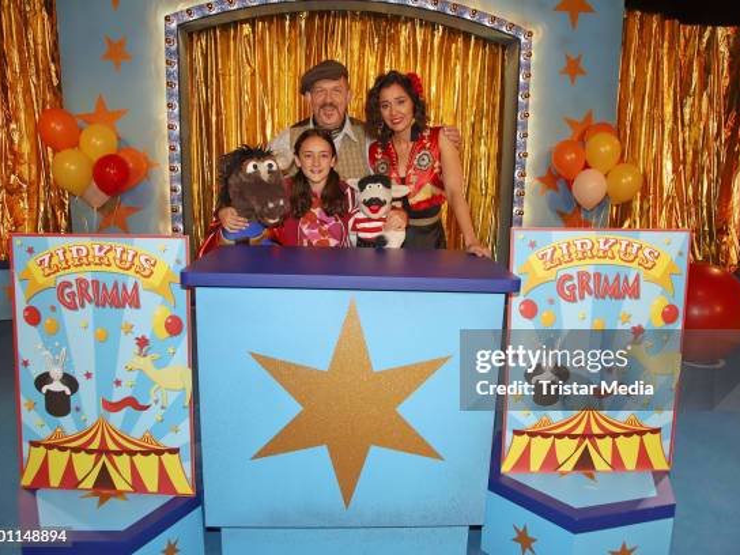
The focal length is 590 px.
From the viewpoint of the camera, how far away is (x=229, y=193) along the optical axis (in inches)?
84.4

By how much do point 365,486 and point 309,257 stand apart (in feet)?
2.02

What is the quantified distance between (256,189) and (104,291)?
2.26 ft

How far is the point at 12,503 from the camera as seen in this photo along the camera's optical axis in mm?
1896

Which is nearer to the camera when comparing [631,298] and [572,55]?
[631,298]

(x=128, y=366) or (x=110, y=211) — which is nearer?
(x=128, y=366)

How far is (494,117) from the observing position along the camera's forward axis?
482 centimetres

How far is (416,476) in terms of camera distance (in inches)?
58.9

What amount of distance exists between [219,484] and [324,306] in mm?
532

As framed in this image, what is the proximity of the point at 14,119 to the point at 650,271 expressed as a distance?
447 centimetres

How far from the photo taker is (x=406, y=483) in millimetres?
1500

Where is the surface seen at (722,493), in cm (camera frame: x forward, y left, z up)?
(204, -123, -75)

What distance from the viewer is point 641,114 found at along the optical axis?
4.64 metres

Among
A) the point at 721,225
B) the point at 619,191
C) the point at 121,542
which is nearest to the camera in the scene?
the point at 121,542

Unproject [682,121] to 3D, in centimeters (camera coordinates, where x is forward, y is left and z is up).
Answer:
(463, -246, 123)

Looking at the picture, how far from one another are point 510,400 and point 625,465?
387 mm

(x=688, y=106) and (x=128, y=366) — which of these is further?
(x=688, y=106)

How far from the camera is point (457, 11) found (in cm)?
399

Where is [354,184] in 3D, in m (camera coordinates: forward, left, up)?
(2.04, 0.05, 0.32)

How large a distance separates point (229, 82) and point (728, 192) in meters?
3.98

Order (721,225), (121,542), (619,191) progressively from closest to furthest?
(121,542) < (619,191) < (721,225)

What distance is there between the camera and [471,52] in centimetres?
471

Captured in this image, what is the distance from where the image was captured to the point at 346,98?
9.45ft
